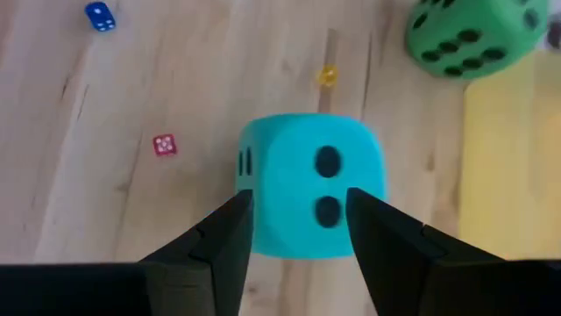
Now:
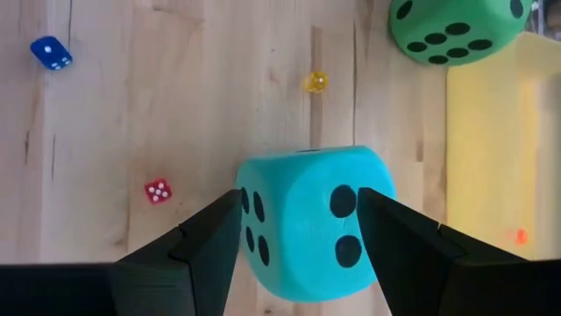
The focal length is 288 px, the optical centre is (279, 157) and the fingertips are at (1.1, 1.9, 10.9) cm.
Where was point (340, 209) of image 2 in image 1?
[323, 168]
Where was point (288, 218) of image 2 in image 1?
[269, 168]
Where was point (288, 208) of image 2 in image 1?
[270, 159]
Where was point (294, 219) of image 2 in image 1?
[274, 171]
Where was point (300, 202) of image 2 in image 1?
[282, 155]
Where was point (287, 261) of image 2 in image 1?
[266, 214]
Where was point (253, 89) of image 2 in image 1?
[267, 74]
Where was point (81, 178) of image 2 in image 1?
[101, 124]
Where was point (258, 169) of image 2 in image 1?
[251, 127]
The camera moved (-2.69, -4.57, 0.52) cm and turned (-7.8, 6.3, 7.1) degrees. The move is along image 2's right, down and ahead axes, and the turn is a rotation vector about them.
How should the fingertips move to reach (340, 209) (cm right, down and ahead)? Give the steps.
Match in image 1: (323, 168)
Lens distortion: small
Without the rotation = (323, 168) rotated by (7.8, -6.3, -7.1) degrees = (290, 125)
Shift in y = 125 - 209 = -84 px
Pixels from centre = 125 - 157 = -32 px
Depth = (focal length × move down - pixels from centre × move ahead) / shift = (288 × (-4.57) - (-32) × 0.52) / (-84) = (-1316.16 - (-16.64)) / (-84) = -1299.52 / (-84) = 15.5 cm
Right of the camera = (x - centre x) × depth / focal length = (340 - 279) × 15.5 / 288 = 3.3 cm
Down from the camera = (y - centre y) × depth / focal length = (209 - 157) × 15.5 / 288 = 2.8 cm
Offset = (right, down, depth) - fingertips = (3.3, 2.8, 15.5) - (1.1, 1.9, 10.9) = (2.2, 0.9, 4.6) cm
Between the fingers? no
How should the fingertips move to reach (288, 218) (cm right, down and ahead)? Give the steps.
Match in image 1: (269, 168)
Lens distortion: small
Without the rotation = (269, 168) rotated by (7.8, -6.3, -7.1) degrees = (236, 132)
Shift in y = 132 - 218 = -86 px
Pixels from centre = 132 - 157 = -25 px
Depth = (focal length × move down - pixels from centre × move ahead) / shift = (288 × (-4.57) - (-25) × 0.52) / (-86) = (-1316.16 - (-13)) / (-86) = -1303.16 / (-86) = 15.2 cm
Right of the camera = (x - centre x) × depth / focal length = (288 - 279) × 15.2 / 288 = 0.5 cm
Down from the camera = (y - centre y) × depth / focal length = (218 - 157) × 15.2 / 288 = 3.2 cm
Offset = (right, down, depth) - fingertips = (0.5, 3.2, 15.2) - (1.1, 1.9, 10.9) = (-0.6, 1.3, 4.3) cm
Between the fingers? no
